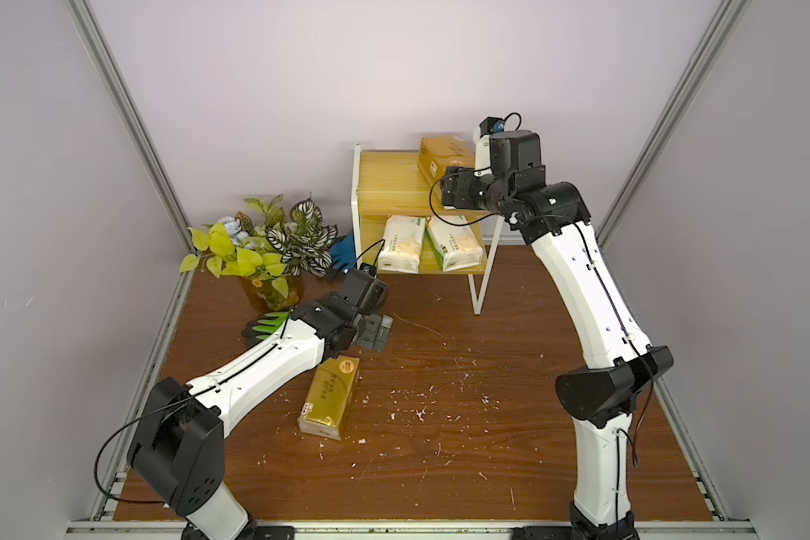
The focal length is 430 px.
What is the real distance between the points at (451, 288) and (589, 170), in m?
0.455
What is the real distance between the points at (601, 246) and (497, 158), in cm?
82.3
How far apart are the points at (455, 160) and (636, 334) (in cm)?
41.6
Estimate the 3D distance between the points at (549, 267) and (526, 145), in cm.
16.5
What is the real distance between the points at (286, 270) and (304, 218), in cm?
13.2
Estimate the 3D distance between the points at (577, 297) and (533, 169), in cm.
18.3
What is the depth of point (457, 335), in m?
1.044
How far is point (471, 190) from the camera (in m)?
0.704
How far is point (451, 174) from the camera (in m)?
0.710
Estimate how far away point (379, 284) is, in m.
0.681
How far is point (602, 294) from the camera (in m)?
0.525
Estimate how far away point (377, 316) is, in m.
0.784
